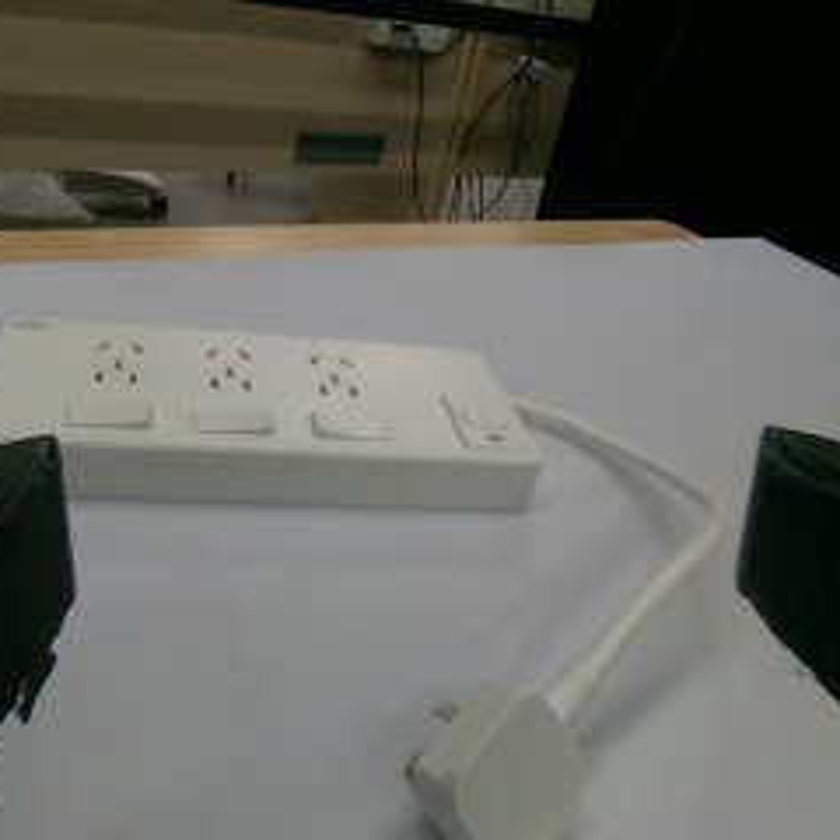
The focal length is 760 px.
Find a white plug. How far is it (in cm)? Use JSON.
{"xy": [498, 775], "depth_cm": 17.6}
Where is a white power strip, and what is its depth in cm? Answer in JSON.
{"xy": [194, 414], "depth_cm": 28.0}
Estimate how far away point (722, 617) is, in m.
0.28
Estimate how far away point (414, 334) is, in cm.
42.1
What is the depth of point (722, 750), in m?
0.23
